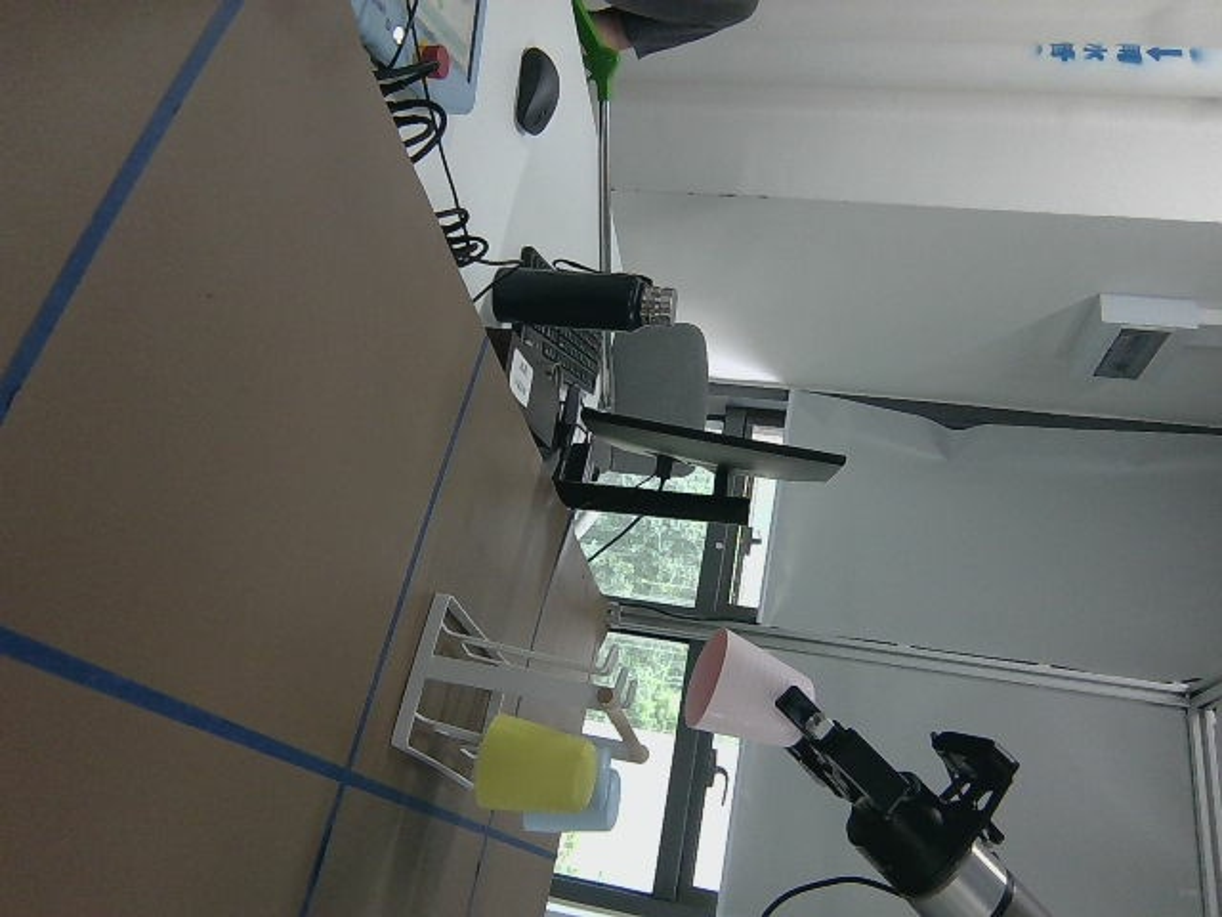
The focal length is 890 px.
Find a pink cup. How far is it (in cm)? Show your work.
Pixel: (743, 684)
Edge pixels: (735, 736), (766, 651)
Size in pixels = sqrt((766 - 735)^2 + (736 - 651)^2) = 90 px
Physical size ≈ 6.9 cm
Distance from the camera = focal length * physical size / size in pixels = 890 * 6.9 / 90 = 68.2 cm
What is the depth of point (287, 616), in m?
0.55
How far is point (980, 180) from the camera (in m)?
2.24
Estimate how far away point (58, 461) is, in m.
0.37
